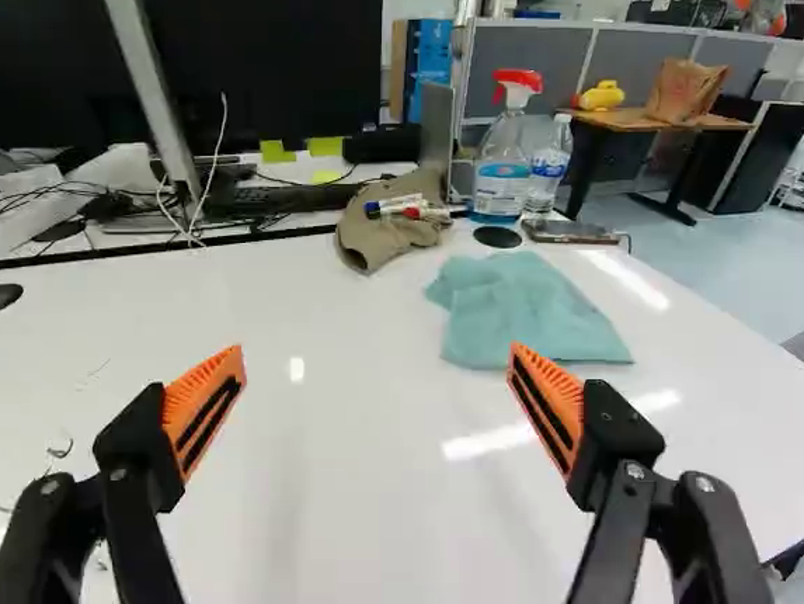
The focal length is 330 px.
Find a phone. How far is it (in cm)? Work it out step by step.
Position in the image: (542, 231)
Endpoints: (526, 230), (614, 233)
Span in the image = √((614 − 526)² + (233 − 230)²) = 88 px
Physical span ≈ 16.7 cm
Distance from the camera = focal length × physical span / span in the image = 330 × 16.7 / 88 = 62.6 cm
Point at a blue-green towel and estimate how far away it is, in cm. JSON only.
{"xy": [504, 301], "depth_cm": 41.6}
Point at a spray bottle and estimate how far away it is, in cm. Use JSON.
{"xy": [501, 165], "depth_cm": 62.4}
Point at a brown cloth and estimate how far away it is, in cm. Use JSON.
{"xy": [369, 245], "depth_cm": 57.1}
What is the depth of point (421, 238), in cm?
60.2
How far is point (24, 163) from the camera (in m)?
0.689
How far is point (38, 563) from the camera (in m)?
0.080
